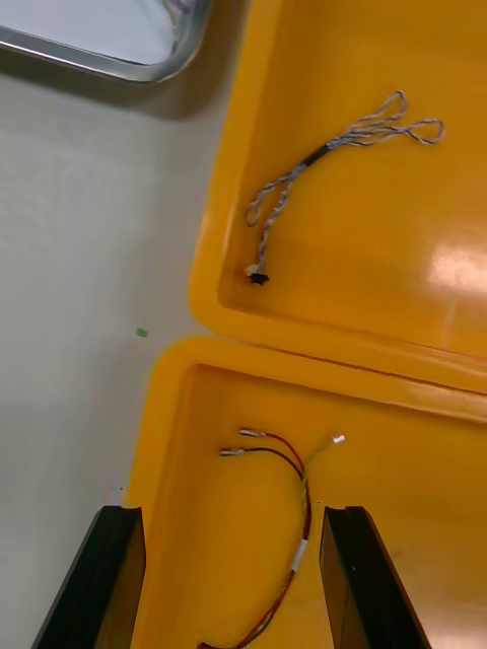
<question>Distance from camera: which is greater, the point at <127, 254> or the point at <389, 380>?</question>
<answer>the point at <127, 254></answer>
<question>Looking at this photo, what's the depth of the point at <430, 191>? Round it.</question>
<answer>11 inches</answer>
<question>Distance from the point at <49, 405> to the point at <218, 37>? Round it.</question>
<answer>11 inches</answer>
